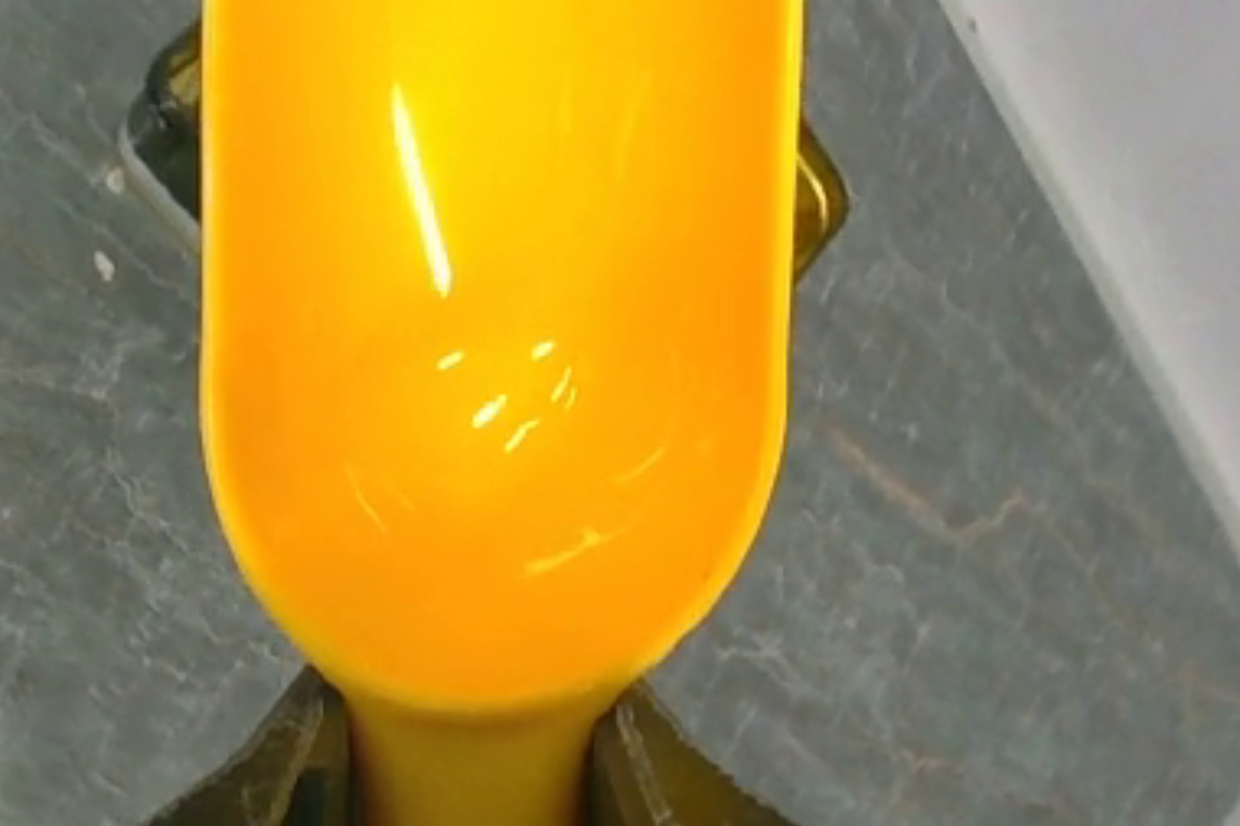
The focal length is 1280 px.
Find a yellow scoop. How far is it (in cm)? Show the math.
Position in the image: (494, 207)
Opposite edges: (214, 495), (769, 501)
Size in pixels = sqrt((769 - 214)^2 + (501 - 495)^2) = 555 px
True size ≈ 5.4 cm
Depth = focal length * true size / size in pixels = 1280 * 5.4 / 555 = 12.5 cm
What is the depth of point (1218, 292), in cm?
56.1
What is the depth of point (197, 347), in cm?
37.3
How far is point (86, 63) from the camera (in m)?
0.361
